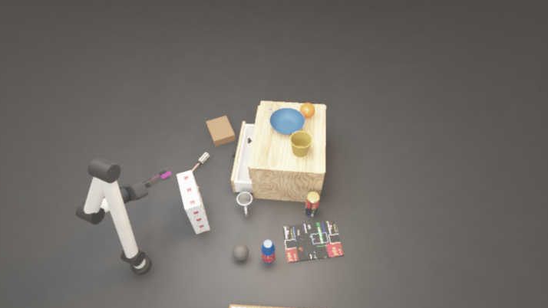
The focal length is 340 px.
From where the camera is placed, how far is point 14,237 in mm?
1420

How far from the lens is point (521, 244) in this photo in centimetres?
138.5

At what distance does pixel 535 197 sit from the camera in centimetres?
152.2

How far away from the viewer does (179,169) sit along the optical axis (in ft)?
5.352

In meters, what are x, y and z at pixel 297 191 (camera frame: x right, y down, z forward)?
(0.101, 0.160, 1.450)

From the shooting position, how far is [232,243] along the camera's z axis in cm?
139.8

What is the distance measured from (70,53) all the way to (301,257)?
1971 millimetres

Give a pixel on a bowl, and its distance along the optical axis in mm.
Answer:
(287,120), 1496 mm

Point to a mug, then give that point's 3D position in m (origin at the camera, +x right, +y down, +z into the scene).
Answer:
[245,200], at (-0.129, 0.209, 1.513)

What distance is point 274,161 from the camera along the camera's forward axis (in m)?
1.366

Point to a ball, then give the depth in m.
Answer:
(240, 252), 1.308 m

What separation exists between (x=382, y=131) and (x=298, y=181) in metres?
0.642

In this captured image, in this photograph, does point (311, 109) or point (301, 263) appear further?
point (311, 109)

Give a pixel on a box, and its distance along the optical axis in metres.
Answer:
(220, 130), 1.726 metres

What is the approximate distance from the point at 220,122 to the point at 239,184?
42.0cm

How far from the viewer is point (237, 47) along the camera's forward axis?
2.224 metres

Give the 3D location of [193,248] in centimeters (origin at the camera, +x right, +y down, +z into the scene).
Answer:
(-33.4, 39.2, 138.5)

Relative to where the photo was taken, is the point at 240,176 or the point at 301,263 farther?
the point at 240,176

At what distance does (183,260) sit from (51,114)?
1.192 meters

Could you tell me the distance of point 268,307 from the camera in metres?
1.228
